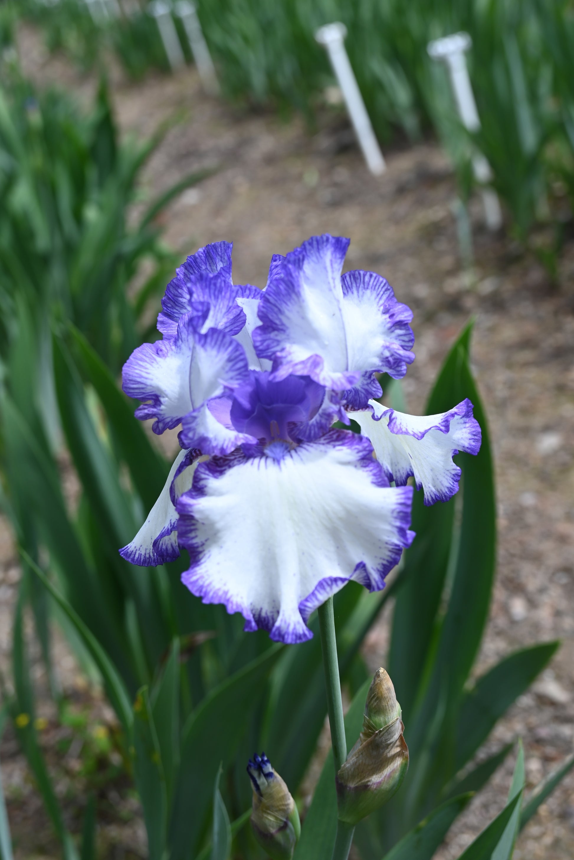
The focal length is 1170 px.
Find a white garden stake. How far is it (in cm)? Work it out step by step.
Pixel: (468, 114)
Edges: (448, 36), (498, 229)
Size in the image = √((498 - 448)² + (229 - 36)²) = 199 px
Physical size ≈ 27.5 cm
Distance = focal length × physical size / size in the image = 1170 × 27.5 / 199 = 161.7 cm
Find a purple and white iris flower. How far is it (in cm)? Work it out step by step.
Pixel: (282, 434)
Edges: (278, 255), (295, 641)
Size in the image = √((295 - 278)² + (641 - 255)²) = 386 px
Physical size ≈ 12.3 cm
Distance = focal length × physical size / size in the image = 1170 × 12.3 / 386 = 37.3 cm
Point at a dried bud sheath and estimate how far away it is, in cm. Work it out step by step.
Pixel: (374, 755)
Edges: (357, 822), (389, 678)
Size in the image = √((389 - 357)² + (822 - 678)²) = 148 px
Physical size ≈ 4.9 cm
Distance = focal length × physical size / size in the image = 1170 × 4.9 / 148 = 38.7 cm
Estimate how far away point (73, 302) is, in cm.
129.3
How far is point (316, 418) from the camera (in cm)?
37.5
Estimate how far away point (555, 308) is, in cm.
142.4
